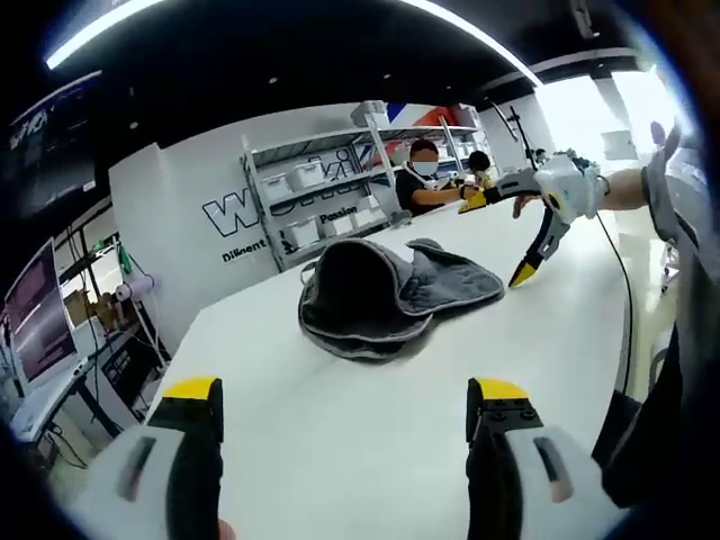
> Camera-to-pixel (214,137) range? Roughly is fine. Spell it out.
two hundred twenty-three centimetres
> Checking: how far is pixel (309,197) from my camera right now? Roughly is fine. Spell it out.
two hundred eighty-seven centimetres
> Distance, pixel (313,468) to pixel (384,82)? Roughly is fine. Spell it out.
four hundred two centimetres
> dist pixel (214,137) to pixel (285,167)? Roughly is fine. Spell it out.
one hundred four centimetres
> Please tell me the depth of pixel (384,82) as seen from the camera. Roughly is fine. Spell it out.
two hundred seventy-three centimetres
